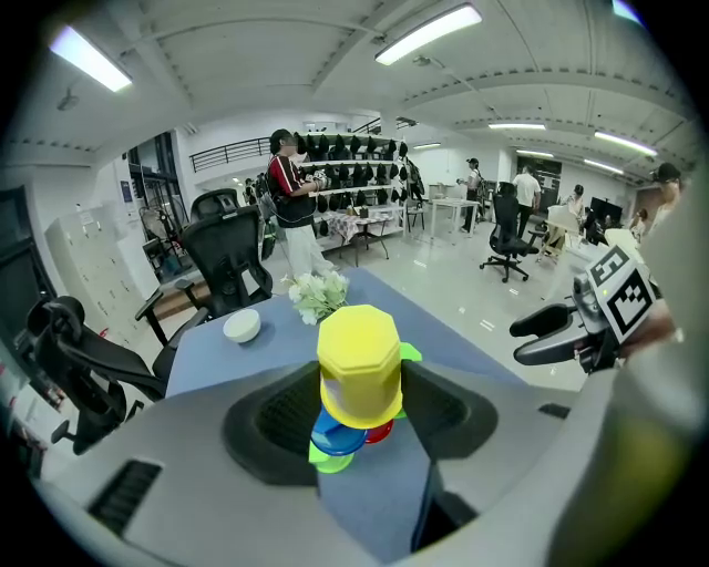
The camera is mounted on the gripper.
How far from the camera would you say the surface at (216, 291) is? Approx. 32.4 inches
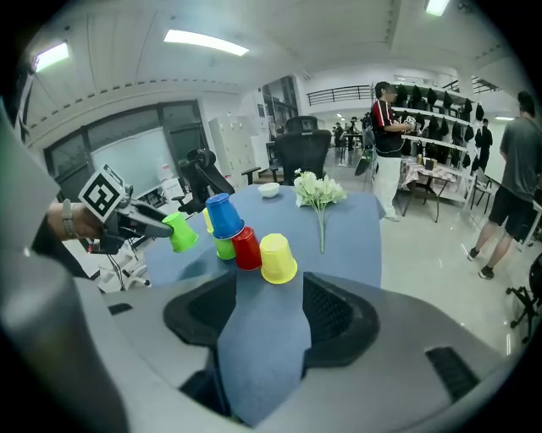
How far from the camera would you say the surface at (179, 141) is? Approx. 93.6 inches
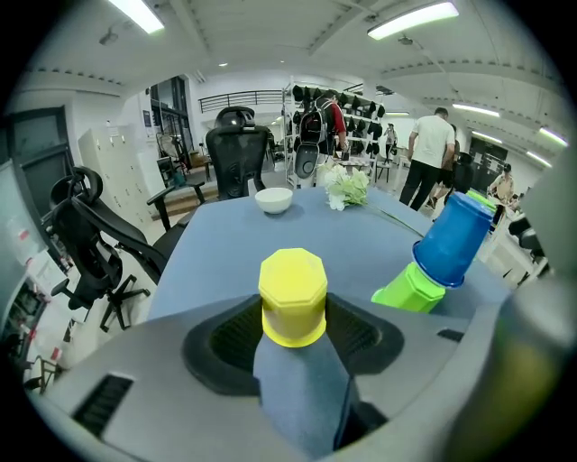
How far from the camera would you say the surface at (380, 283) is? Approx. 7.2 inches
